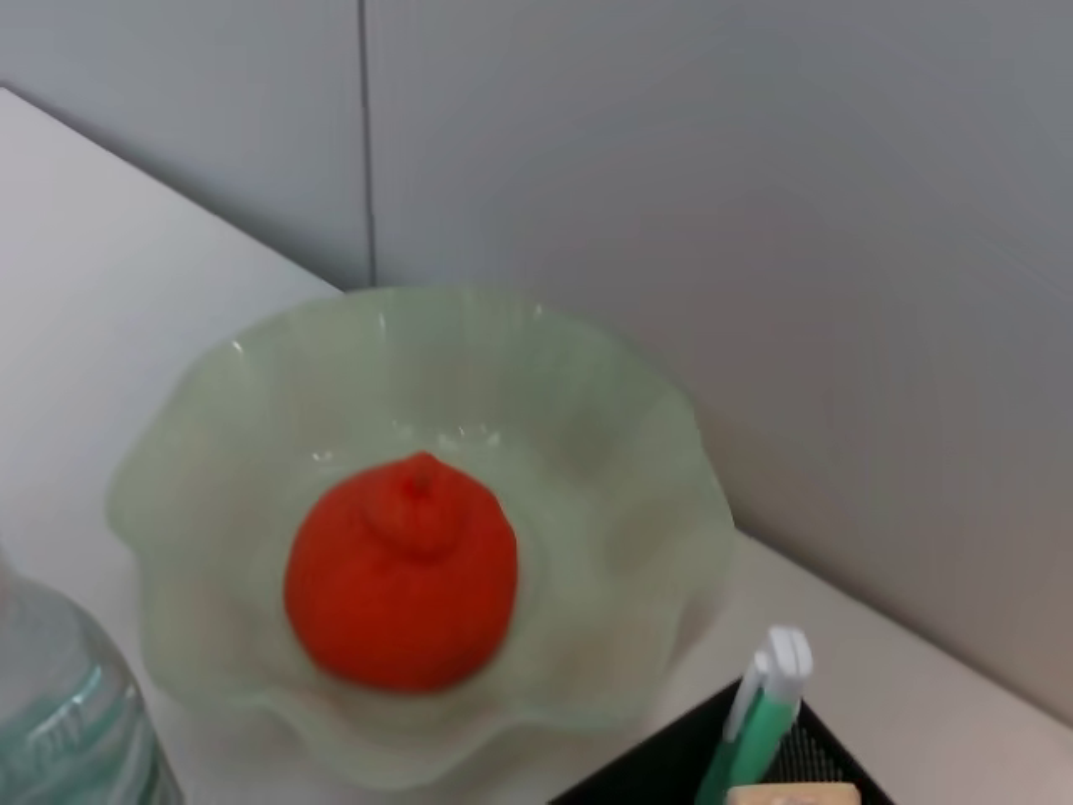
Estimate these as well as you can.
The depth of the wavy bowl near (218,455) is 387 millimeters.
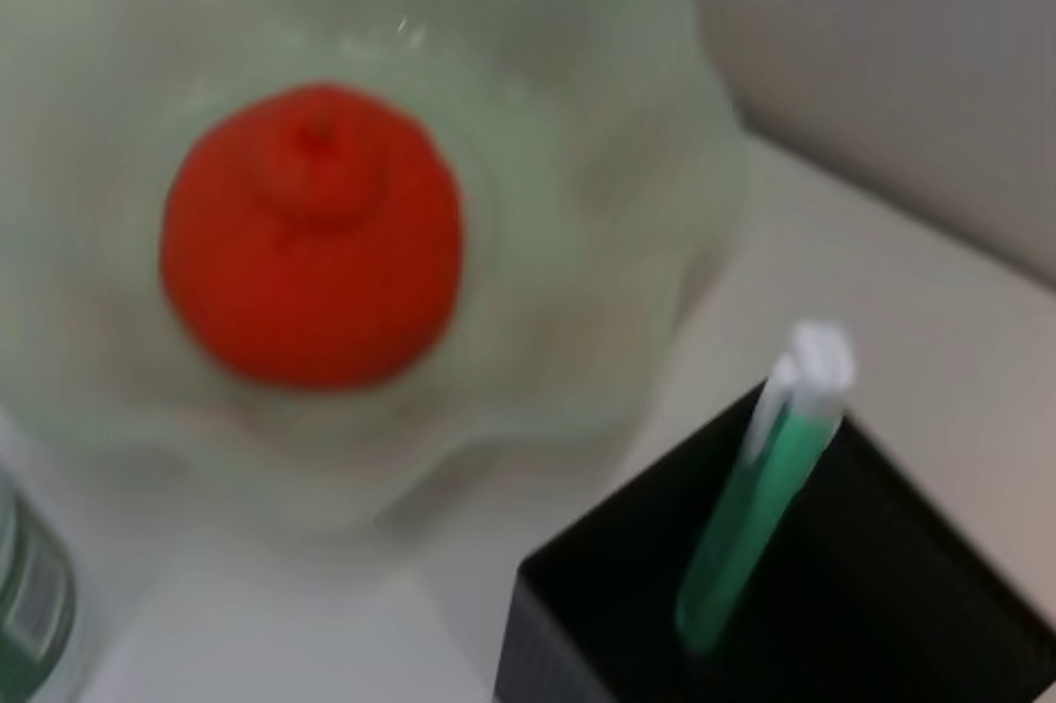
The depth of the glue near (762,490) is 267 millimeters.
